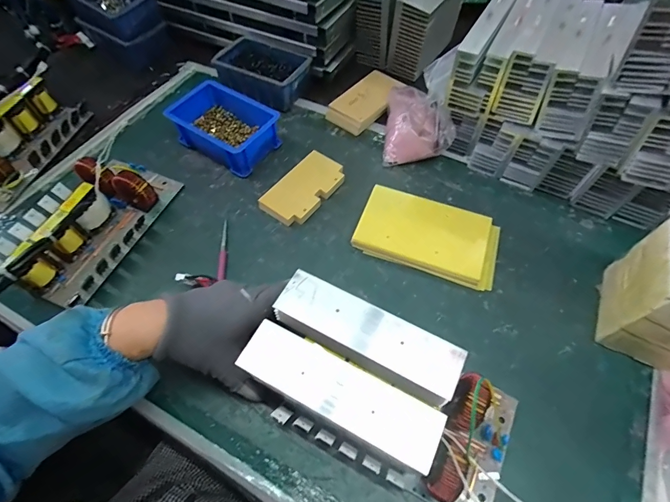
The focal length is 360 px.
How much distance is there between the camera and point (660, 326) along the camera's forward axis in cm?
33.3

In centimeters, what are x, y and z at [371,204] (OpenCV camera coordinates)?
(4.9, -6.3, 48.8)

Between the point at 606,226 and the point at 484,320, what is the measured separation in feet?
0.75

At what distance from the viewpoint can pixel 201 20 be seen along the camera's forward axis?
718mm

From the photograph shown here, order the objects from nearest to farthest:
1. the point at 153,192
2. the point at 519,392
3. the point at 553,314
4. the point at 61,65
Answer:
the point at 519,392
the point at 553,314
the point at 153,192
the point at 61,65

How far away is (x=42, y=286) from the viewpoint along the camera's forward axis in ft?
1.39

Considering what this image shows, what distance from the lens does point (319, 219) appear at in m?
0.49

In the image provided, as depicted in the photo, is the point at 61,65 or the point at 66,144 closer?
the point at 66,144

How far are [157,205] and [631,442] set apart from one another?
0.60 metres

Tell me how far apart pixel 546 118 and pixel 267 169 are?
0.37 m

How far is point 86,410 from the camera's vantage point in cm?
28.8

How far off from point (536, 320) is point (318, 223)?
11.38 inches

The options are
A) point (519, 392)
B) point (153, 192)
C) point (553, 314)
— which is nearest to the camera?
point (519, 392)

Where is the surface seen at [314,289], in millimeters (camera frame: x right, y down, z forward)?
(-20, 36, 338)

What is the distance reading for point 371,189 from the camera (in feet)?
1.65

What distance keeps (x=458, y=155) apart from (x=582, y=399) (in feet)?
1.17

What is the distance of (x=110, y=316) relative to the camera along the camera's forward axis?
32.3cm

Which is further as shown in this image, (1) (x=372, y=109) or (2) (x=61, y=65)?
(2) (x=61, y=65)

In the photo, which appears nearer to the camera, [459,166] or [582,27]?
[582,27]

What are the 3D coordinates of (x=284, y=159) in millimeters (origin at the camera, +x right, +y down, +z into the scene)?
(-76, -139, 548)

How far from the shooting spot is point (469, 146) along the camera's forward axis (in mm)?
526

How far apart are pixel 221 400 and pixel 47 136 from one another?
19.39 inches

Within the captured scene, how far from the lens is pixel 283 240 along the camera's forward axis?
47.6 centimetres
